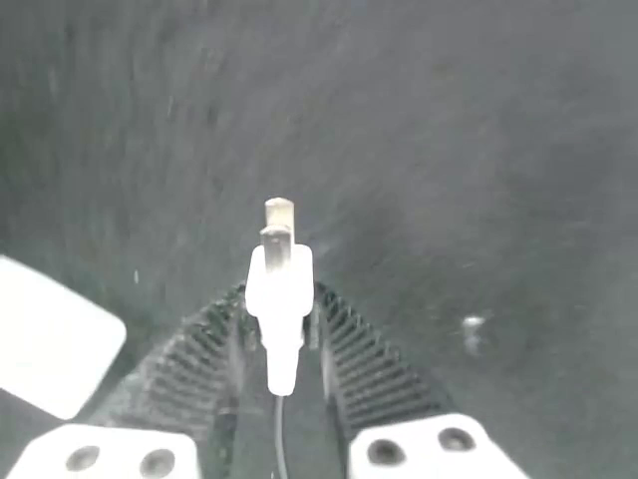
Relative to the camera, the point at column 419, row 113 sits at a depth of 16.7 cm.
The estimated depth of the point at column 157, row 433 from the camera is 7.6 cm.
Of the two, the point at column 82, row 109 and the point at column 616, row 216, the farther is the point at column 616, row 216.
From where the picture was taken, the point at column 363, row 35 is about 16.1 cm away.
